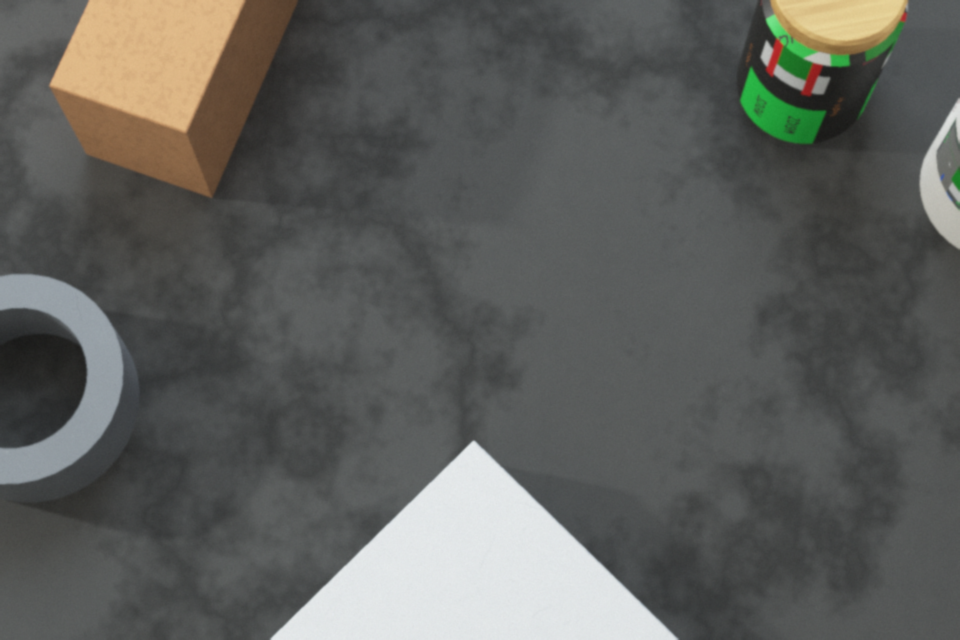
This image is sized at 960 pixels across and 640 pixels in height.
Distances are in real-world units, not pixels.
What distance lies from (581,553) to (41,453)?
28.1cm

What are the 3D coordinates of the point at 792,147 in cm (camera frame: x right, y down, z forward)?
(17.7, -9.8, 106.2)

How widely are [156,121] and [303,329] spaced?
0.144 m

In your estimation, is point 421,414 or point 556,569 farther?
point 421,414

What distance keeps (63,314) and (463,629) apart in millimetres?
267

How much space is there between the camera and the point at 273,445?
1.013 metres

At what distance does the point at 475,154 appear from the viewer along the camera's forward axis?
1062mm

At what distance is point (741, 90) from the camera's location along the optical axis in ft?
3.464

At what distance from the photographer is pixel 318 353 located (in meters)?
1.028

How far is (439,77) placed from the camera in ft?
3.530

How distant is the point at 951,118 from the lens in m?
0.990

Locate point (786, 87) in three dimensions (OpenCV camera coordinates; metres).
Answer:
(0.163, -0.124, 0.998)

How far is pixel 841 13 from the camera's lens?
0.944m

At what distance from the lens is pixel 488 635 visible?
0.937 metres

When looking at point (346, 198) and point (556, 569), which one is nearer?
point (556, 569)

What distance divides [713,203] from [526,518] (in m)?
0.221

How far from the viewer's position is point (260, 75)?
106.6cm

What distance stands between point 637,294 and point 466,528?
0.572 ft

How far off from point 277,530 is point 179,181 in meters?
0.204

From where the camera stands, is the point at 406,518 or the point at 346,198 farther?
the point at 346,198

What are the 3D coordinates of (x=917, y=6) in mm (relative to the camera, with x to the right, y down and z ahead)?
(254, -182, 1088)
